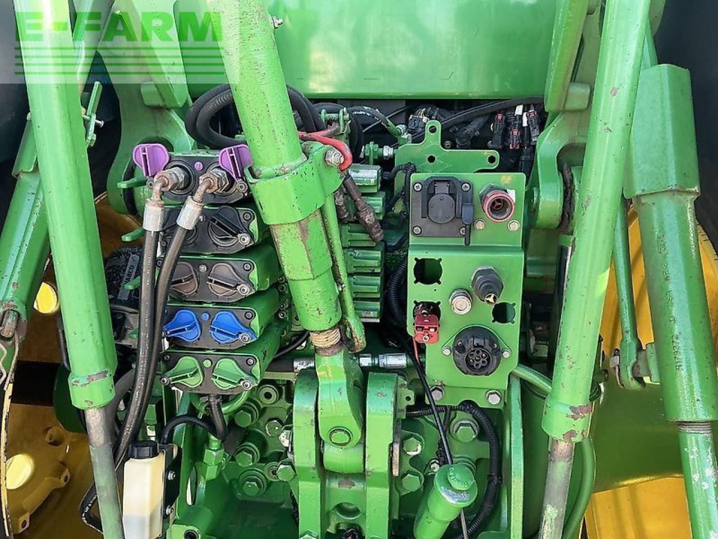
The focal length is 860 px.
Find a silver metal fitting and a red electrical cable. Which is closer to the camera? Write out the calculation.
Silver metal fitting: at (383, 361), depth ≈ 149.2 cm
Red electrical cable: at (330, 142), depth ≈ 126.7 cm
Depths: 126.7 < 149.2
Answer: red electrical cable
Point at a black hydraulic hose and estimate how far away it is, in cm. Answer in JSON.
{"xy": [142, 349], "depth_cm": 124.8}
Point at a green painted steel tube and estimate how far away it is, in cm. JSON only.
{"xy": [626, 304], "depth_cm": 132.0}
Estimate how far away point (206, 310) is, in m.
1.35
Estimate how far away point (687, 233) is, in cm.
125.3
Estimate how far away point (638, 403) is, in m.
1.67
